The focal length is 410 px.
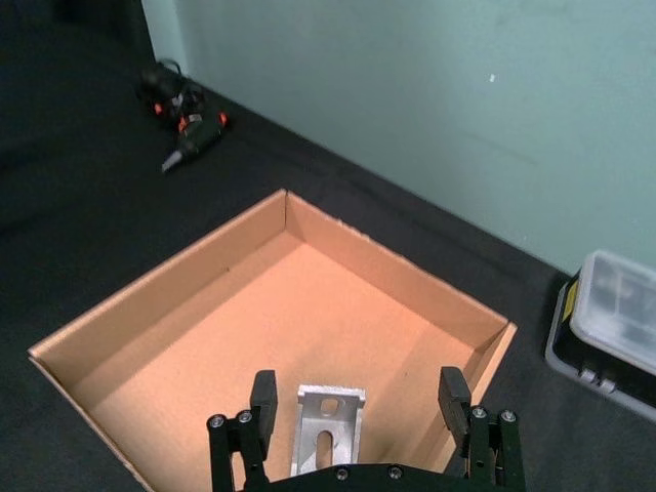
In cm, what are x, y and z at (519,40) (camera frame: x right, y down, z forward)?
(25.0, -26.9, 52.1)

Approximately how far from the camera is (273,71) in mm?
828

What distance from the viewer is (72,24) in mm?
649

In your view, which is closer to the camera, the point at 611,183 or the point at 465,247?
the point at 465,247

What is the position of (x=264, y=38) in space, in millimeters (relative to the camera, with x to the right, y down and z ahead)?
(-124, -414, 797)

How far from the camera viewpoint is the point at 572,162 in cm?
55.4

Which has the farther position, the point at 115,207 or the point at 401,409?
the point at 115,207

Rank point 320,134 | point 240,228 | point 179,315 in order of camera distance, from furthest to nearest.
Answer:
point 320,134 > point 240,228 > point 179,315

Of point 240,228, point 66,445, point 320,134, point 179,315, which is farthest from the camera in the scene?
point 320,134

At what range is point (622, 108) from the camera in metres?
0.487

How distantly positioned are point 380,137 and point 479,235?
1.347 ft

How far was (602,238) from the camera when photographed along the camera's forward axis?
58.1cm

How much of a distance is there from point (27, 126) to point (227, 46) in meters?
0.559

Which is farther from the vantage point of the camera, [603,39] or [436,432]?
[603,39]

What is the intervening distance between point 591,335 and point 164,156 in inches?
15.76

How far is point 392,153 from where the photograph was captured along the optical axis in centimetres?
74.3

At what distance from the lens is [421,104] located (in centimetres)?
65.4

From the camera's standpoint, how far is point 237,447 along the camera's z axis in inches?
5.28

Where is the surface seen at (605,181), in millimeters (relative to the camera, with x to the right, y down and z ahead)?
(375, -88, 540)

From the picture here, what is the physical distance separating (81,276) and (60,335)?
9.2cm

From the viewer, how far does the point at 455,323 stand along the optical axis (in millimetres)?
287

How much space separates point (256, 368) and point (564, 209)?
53.7 centimetres
